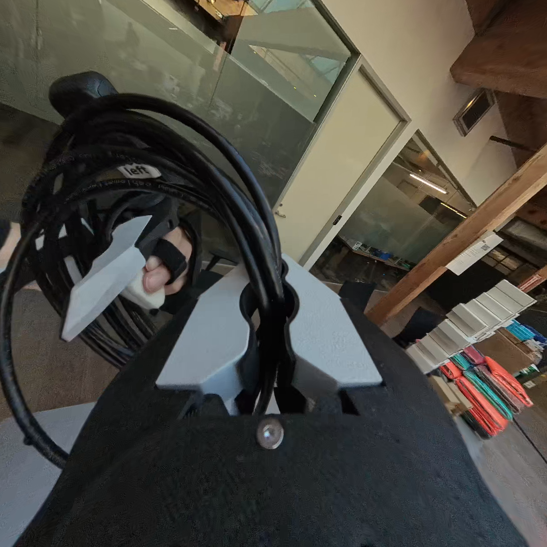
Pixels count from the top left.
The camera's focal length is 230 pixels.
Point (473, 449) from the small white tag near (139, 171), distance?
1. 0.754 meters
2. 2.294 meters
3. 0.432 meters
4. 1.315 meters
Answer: 2
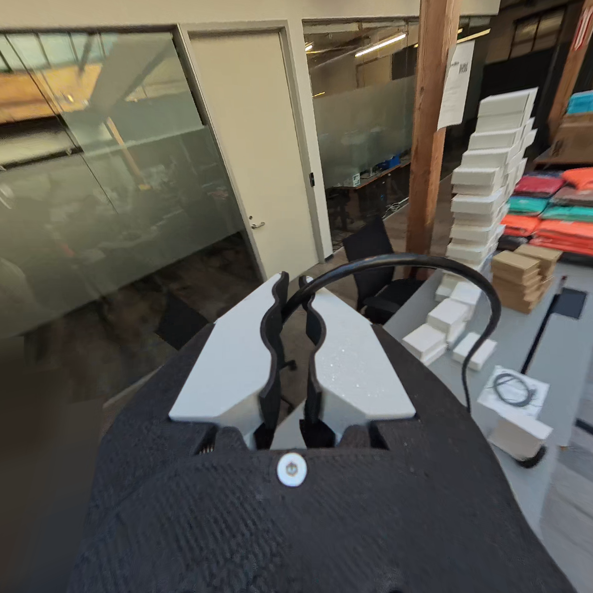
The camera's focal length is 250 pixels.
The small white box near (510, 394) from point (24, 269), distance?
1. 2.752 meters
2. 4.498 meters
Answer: 1
